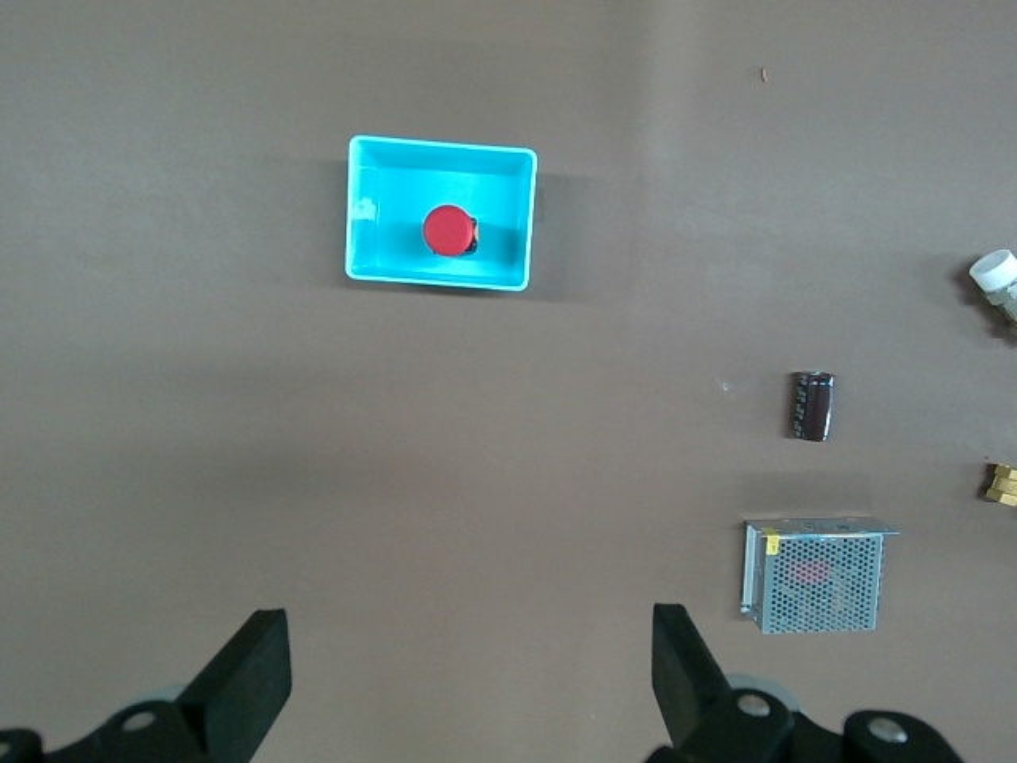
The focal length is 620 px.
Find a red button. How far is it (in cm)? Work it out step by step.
Pixel: (450, 229)
Edge pixels: (423, 230), (474, 230)
Apparent span = 474 - 423 = 51 px
Physical span: about 3.9 cm
Depth = focal length * physical span / apparent span = 620 * 3.9 / 51 = 47.4 cm
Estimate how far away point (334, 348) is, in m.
0.562
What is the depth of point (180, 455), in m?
0.575
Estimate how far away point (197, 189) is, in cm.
53.7
